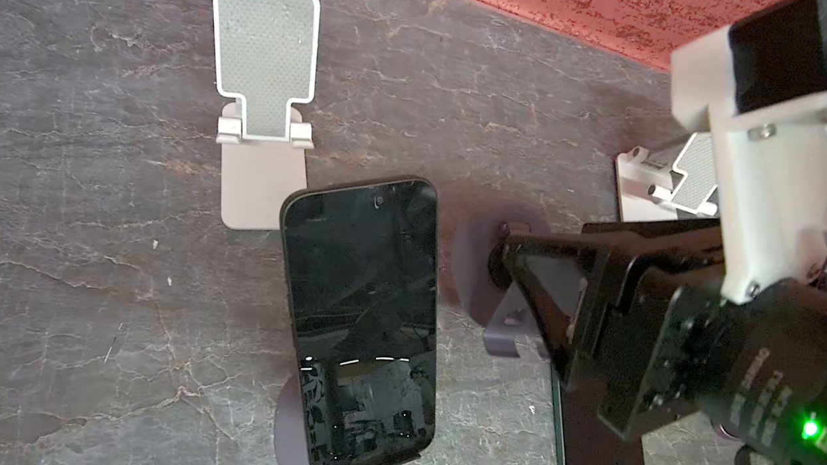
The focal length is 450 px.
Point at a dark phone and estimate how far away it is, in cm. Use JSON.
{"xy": [360, 233], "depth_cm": 19.3}
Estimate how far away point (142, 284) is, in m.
0.309
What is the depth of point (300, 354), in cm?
20.3
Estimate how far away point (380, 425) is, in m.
0.232
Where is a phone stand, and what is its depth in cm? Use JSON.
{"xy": [263, 14], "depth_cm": 28.2}
